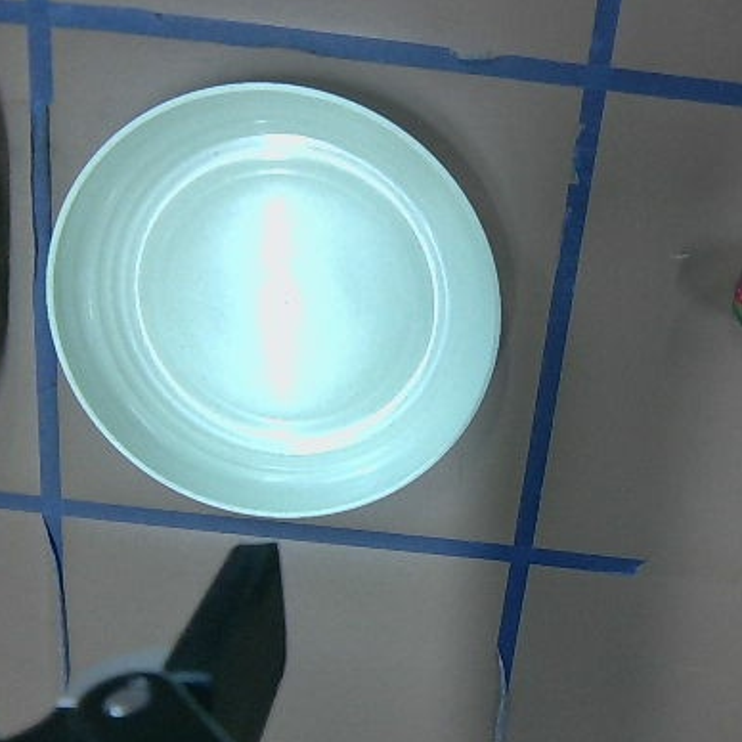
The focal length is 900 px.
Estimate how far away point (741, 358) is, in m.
0.423
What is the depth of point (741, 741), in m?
0.494
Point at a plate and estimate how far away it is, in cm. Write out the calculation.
Location: (274, 312)
Edges: (111, 139), (434, 462)
Apparent span = √((434 − 111)² + (462 − 139)²) = 457 px
Real span ≈ 19.6 cm
Depth = focal length × real span ÷ apparent span = 900 × 19.6 ÷ 457 = 38.6 cm
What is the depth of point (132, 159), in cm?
37.5
